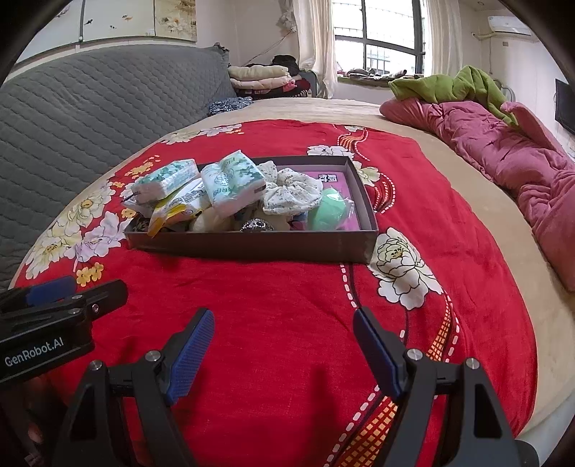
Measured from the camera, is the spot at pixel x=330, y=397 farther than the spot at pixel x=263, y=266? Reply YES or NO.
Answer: NO
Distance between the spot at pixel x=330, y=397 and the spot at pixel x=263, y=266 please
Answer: 13.1 cm
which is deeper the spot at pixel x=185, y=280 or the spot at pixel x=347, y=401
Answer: the spot at pixel x=185, y=280
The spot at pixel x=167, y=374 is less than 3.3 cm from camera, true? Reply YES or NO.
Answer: NO
